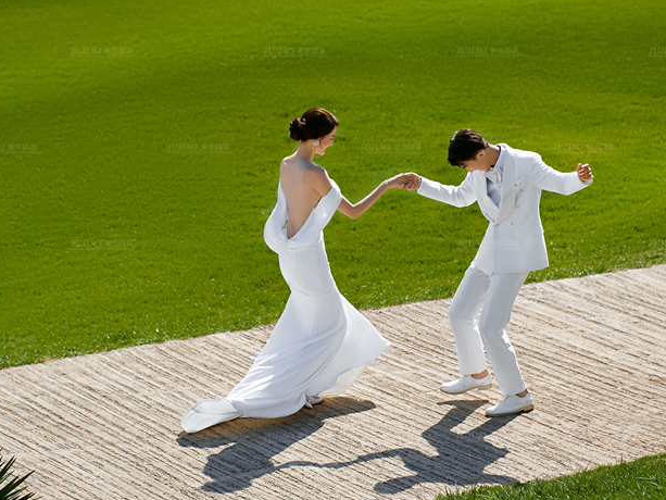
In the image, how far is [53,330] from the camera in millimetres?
26442

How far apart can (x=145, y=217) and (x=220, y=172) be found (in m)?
3.62

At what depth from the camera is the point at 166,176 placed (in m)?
38.3

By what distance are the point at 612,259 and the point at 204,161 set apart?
13.6 metres

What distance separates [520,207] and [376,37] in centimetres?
3213

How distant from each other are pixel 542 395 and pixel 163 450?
3.85m

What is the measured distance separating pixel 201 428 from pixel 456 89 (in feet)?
88.8

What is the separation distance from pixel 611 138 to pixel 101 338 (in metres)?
17.5

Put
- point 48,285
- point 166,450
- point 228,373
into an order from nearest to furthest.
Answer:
1. point 166,450
2. point 228,373
3. point 48,285

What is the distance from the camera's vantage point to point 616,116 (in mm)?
41580

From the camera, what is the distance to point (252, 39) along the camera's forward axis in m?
50.4

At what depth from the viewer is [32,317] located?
27.7m

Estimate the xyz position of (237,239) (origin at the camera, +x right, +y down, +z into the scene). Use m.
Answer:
(-1.62, -0.18, 33.05)

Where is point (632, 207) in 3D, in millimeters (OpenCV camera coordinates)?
(5119, -733, 33156)

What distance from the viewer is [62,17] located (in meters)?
53.9

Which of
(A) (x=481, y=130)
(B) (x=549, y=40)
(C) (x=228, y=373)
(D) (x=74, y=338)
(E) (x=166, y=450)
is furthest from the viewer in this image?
(B) (x=549, y=40)

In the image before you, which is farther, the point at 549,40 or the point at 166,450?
the point at 549,40

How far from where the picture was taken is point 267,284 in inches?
1170

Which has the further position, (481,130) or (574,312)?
(481,130)

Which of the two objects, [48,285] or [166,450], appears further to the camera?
[48,285]

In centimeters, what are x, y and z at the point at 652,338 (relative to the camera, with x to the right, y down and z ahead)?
(353, 98, 2147)

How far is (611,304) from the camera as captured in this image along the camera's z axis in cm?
2343

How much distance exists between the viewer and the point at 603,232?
31.3 metres
